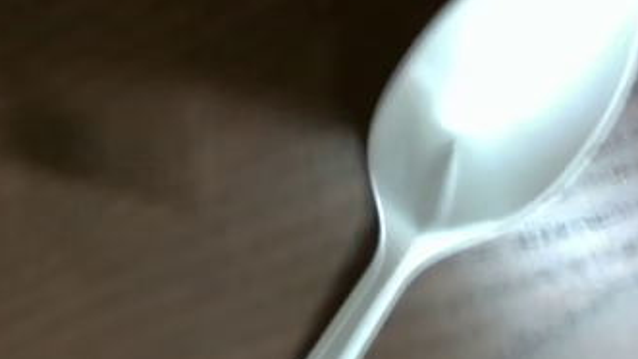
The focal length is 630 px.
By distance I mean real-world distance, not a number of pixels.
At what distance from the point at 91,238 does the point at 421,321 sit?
73 millimetres

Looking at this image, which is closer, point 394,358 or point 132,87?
point 132,87

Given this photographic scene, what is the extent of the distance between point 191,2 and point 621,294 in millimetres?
108

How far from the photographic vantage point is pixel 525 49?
10.4 centimetres

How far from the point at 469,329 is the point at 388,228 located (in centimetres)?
3.5

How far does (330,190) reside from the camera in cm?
12.6

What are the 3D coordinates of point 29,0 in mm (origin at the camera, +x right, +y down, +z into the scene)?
(-50, -31, 113)

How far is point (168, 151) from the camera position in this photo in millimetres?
124

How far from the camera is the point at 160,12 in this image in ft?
0.370

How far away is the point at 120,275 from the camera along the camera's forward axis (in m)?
0.137

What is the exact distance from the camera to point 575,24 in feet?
0.330

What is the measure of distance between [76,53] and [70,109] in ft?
0.036

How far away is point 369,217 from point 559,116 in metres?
0.042

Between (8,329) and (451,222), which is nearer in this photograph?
(451,222)

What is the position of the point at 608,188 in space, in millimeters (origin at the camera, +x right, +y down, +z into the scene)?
(58, 2, 123)

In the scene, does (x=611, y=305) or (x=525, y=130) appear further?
(x=611, y=305)

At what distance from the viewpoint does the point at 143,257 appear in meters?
0.135

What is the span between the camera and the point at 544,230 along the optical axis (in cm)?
12.8

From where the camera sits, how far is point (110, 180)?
12.7cm

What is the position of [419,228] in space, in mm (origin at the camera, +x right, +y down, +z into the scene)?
(20, 10, 122)
